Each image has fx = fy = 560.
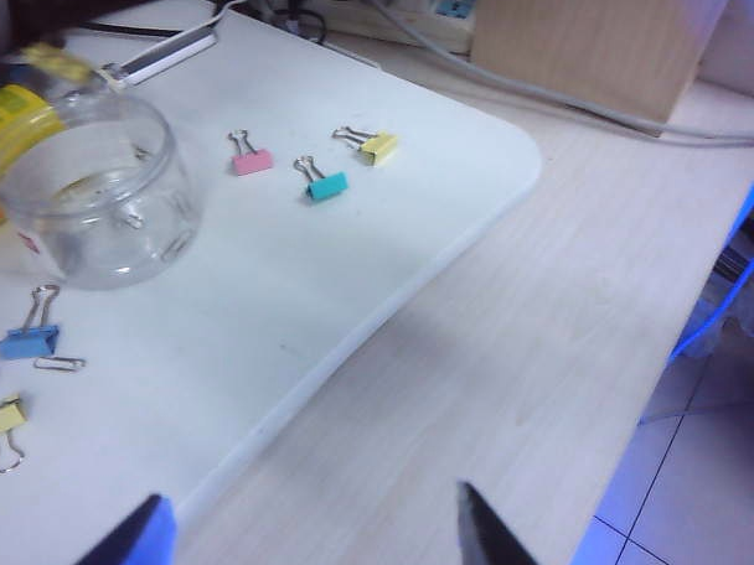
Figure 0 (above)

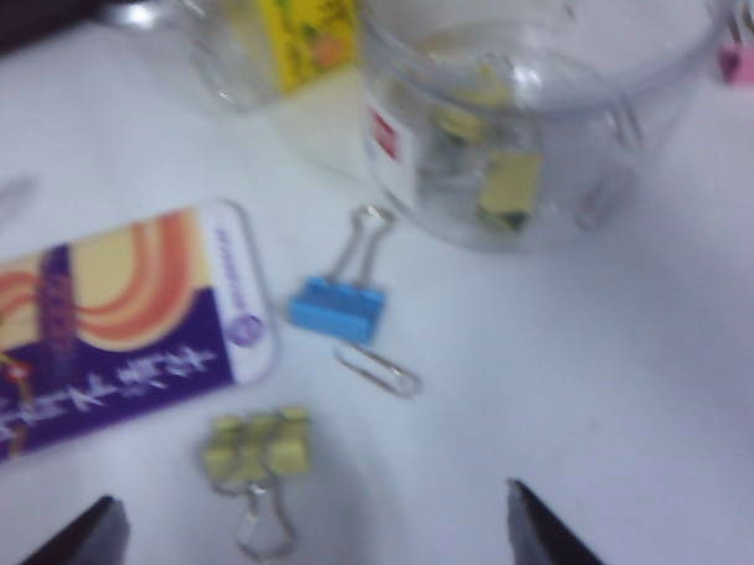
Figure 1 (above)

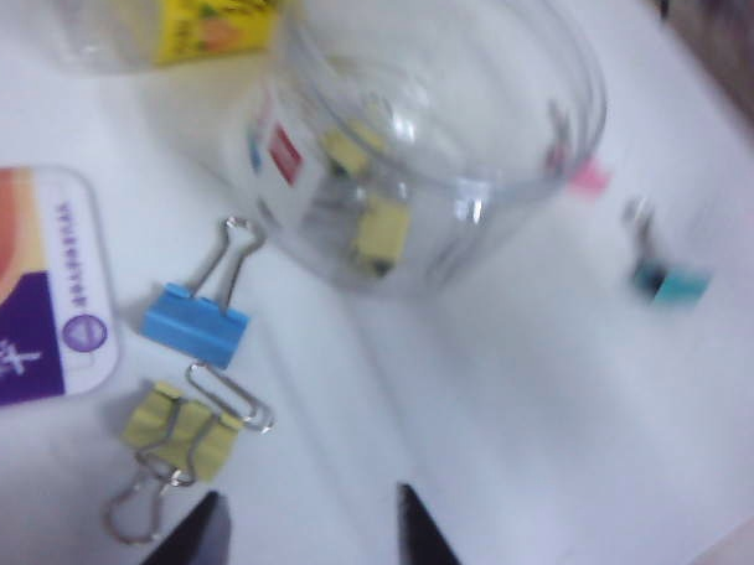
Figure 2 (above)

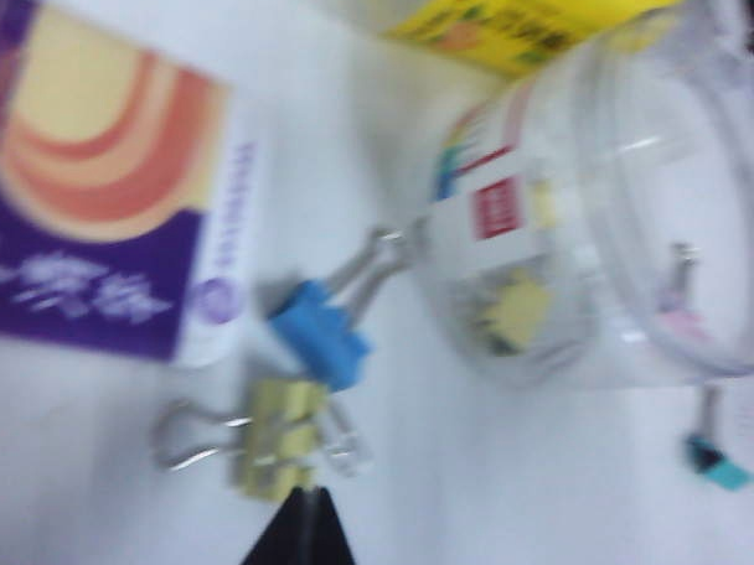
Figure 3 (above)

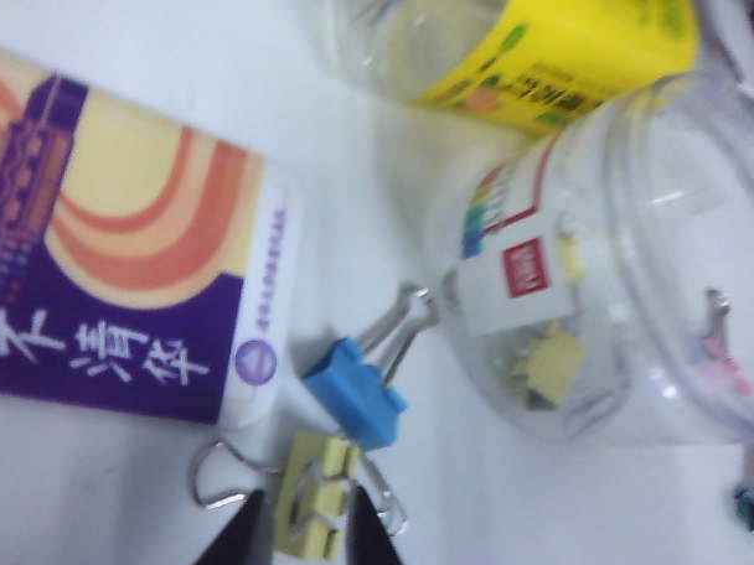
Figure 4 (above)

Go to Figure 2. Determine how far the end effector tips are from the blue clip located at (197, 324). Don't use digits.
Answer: Eight centimetres
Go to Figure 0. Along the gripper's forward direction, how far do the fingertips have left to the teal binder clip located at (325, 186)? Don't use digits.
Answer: Twenty-nine centimetres
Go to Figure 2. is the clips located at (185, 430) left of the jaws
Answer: Yes
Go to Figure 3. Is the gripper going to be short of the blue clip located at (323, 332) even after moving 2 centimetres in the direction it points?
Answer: Yes
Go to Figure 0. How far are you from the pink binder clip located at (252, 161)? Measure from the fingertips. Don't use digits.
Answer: Thirty-three centimetres
